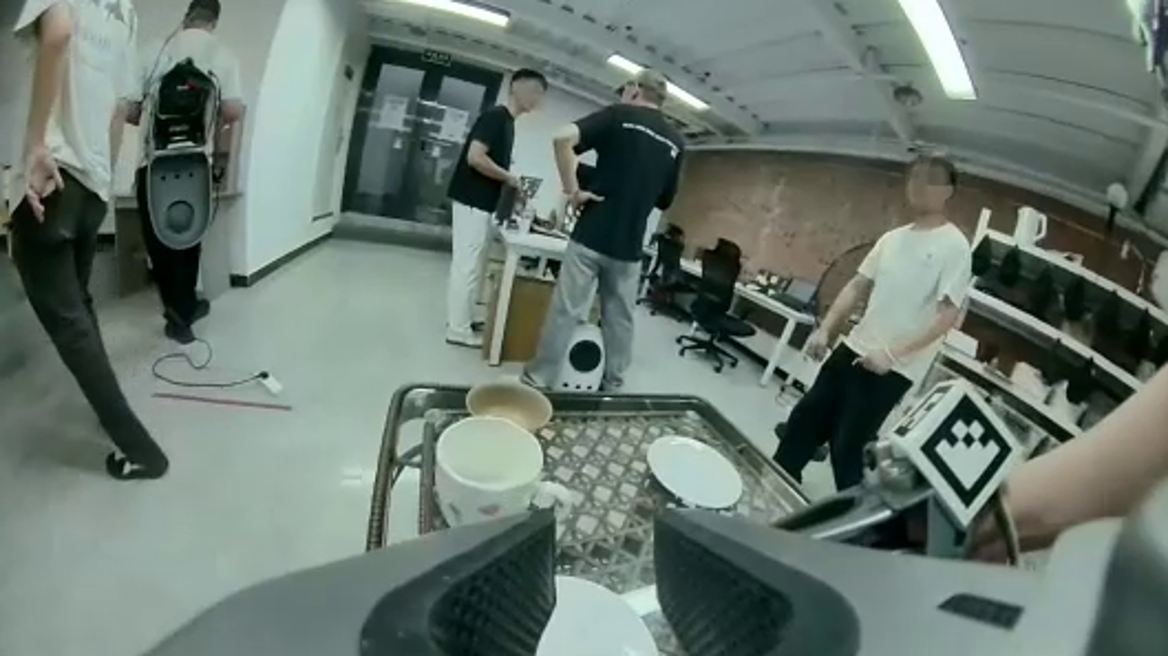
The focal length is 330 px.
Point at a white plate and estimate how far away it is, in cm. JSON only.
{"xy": [685, 467], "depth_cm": 50.4}
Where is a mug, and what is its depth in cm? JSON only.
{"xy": [489, 464], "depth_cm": 34.3}
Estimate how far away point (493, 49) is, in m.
3.313
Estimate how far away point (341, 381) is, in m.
1.400
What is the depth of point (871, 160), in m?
2.631
